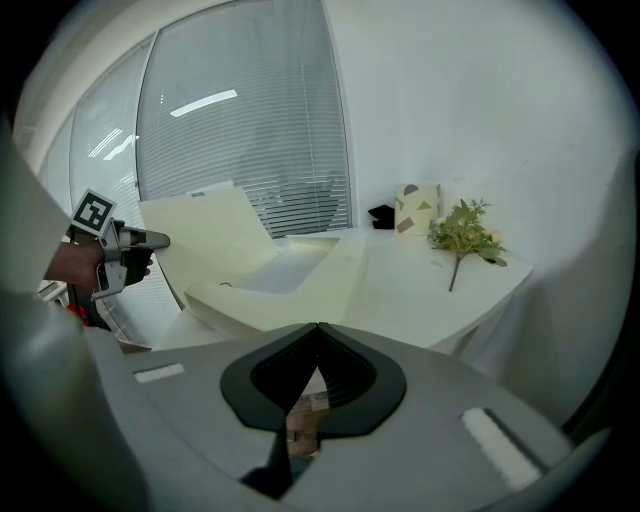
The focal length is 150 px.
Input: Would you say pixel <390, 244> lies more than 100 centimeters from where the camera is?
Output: no
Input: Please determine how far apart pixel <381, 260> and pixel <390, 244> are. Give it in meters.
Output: Approximately 0.121 meters.
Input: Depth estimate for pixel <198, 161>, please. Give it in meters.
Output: Estimated at 0.514 meters.
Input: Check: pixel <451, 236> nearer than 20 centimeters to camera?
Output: no
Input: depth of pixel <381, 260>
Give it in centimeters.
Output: Approximately 34.9 centimeters.
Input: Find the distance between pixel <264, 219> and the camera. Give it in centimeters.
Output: Somewhere near 65.7 centimeters.
